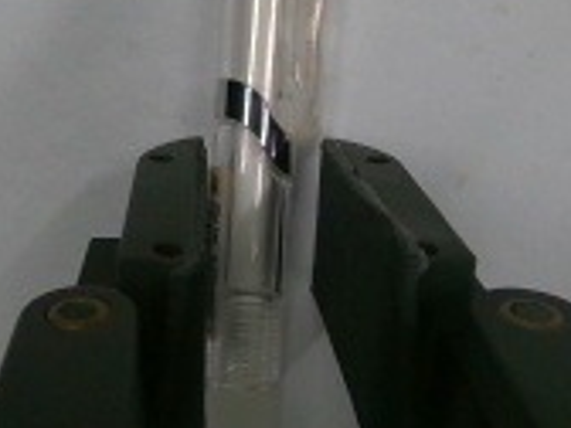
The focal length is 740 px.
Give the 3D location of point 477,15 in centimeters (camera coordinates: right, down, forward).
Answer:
(2.9, -3.0, 11.5)

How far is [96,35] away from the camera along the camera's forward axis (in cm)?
11.2

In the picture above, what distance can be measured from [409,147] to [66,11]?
0.188 feet

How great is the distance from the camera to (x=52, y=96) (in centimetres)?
11.2

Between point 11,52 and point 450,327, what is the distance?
0.256 ft

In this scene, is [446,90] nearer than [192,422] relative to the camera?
No

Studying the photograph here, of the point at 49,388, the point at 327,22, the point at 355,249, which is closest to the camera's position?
the point at 49,388

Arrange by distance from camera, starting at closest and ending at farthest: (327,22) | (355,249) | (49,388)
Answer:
(49,388) < (355,249) < (327,22)

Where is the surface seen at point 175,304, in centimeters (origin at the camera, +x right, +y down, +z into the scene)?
(-1.1, 0.9, 7.3)

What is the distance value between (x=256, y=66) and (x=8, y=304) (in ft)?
0.18

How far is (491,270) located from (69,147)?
0.222ft

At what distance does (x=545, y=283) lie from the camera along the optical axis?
117 millimetres

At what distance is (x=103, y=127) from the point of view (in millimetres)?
113

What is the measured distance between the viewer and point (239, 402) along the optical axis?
3.93 inches

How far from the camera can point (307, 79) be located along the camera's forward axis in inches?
4.15

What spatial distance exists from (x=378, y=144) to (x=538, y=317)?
0.151 feet

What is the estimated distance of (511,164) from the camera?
0.12 metres

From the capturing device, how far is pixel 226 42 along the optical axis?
0.10m

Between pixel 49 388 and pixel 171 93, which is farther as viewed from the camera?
pixel 171 93

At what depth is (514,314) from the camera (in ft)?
0.25

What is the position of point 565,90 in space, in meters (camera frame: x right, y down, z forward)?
(0.042, -0.019, 0.116)

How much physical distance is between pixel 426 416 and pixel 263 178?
0.04 meters

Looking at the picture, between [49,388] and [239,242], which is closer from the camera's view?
[49,388]
